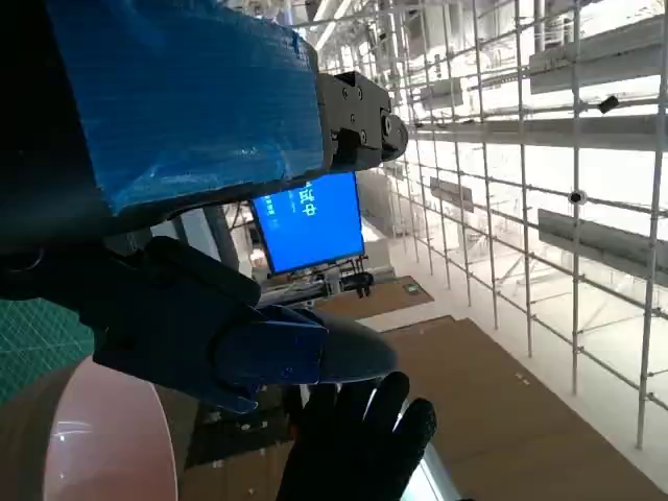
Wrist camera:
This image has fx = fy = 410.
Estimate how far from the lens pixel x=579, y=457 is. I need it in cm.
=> 226.8 cm.
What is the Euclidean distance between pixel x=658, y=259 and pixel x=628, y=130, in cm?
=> 75.5 cm.
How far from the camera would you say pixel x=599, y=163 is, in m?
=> 2.564 m.
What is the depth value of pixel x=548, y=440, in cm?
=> 239.4 cm.
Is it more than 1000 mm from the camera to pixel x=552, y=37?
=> Yes.
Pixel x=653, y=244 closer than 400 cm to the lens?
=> Yes.
